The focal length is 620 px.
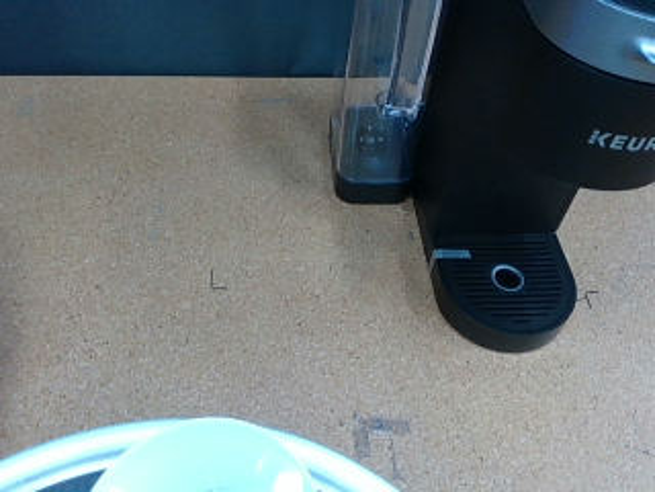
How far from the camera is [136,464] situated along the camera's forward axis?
19.2 cm

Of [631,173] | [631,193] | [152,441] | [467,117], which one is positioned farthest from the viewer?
[631,193]

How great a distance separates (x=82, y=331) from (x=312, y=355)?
0.186m

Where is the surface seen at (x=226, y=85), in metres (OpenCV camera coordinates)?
(-0.129, -0.185, 0.727)

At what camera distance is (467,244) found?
56.4 cm

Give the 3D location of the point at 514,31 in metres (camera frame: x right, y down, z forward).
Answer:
(0.106, -0.128, 0.378)

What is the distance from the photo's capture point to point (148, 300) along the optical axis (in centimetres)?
53.3

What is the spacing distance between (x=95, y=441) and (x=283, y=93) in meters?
0.531

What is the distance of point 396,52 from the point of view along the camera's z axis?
0.449 m

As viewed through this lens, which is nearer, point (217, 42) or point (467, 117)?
point (467, 117)

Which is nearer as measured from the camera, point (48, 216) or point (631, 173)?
point (631, 173)

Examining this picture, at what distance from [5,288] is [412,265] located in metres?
0.352

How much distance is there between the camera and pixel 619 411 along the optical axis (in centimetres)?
50.3

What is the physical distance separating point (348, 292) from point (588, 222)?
264 mm

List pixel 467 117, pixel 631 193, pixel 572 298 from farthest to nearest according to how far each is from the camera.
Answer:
pixel 631 193 > pixel 572 298 > pixel 467 117

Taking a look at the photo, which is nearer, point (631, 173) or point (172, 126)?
point (631, 173)

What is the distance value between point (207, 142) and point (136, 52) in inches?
5.86

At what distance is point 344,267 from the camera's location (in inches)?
22.52

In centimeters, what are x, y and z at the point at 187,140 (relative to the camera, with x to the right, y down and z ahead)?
(-15.9, -11.1, 66.3)

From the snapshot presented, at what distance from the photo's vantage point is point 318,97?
727 millimetres

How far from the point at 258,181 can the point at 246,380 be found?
221 millimetres

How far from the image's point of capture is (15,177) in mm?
609

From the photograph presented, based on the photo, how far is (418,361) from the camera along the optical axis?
1.692 feet
